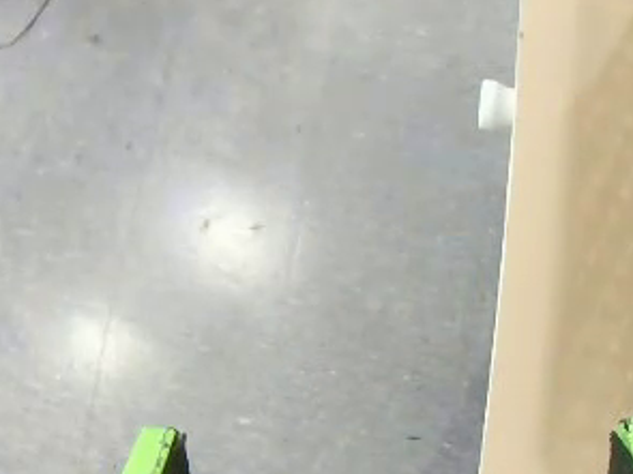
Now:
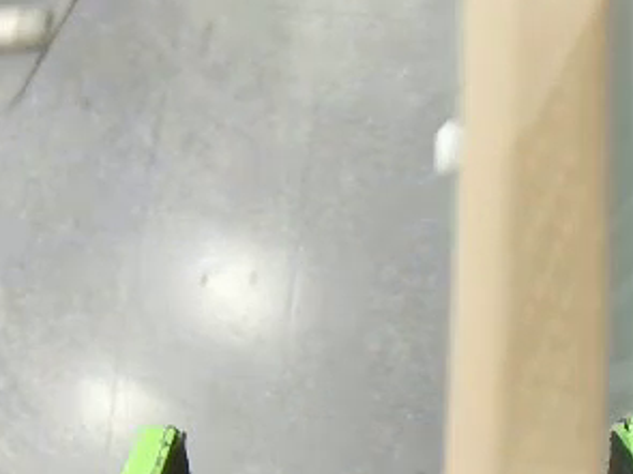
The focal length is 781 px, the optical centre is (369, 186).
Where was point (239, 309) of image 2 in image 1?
[239, 259]
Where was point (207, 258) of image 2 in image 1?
[210, 204]
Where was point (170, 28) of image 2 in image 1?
out of view
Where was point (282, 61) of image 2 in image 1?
[300, 9]
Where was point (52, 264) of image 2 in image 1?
[51, 201]
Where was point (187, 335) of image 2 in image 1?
[185, 282]
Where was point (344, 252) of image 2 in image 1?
[351, 207]
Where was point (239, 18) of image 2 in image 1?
out of view
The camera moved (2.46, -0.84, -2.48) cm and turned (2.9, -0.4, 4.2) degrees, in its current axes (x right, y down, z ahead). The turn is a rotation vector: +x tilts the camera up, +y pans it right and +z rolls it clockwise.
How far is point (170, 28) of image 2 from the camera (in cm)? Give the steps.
Same point in image 1: out of view, so can't triangulate
Estimated depth: about 143.4 cm
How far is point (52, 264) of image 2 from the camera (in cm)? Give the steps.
Same point in image 1: (51, 201)
Lens distortion: too large to triangulate
Estimated depth: about 133.0 cm
